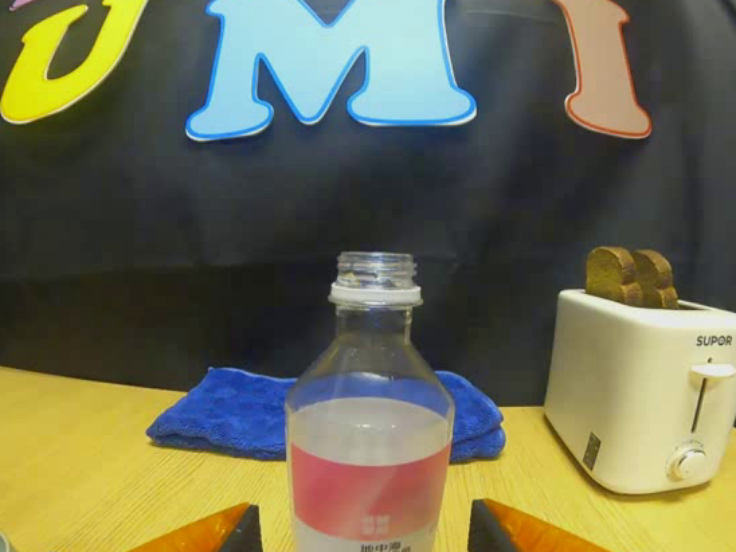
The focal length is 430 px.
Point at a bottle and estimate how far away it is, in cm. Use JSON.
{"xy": [368, 408], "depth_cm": 12.8}
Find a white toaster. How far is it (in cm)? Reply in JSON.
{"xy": [649, 365], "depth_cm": 25.4}
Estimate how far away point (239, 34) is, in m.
0.446
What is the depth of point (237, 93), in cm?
46.6
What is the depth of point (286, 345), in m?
0.535
